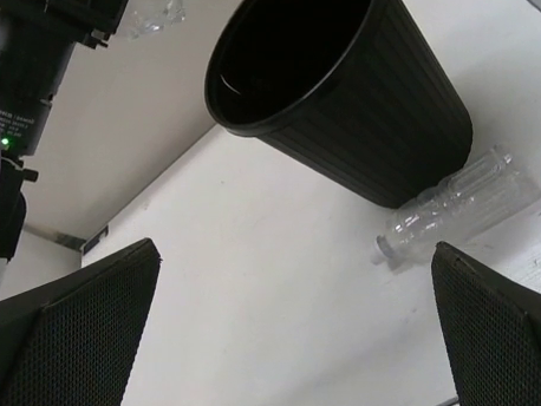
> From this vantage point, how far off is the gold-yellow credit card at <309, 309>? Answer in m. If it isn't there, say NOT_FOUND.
NOT_FOUND
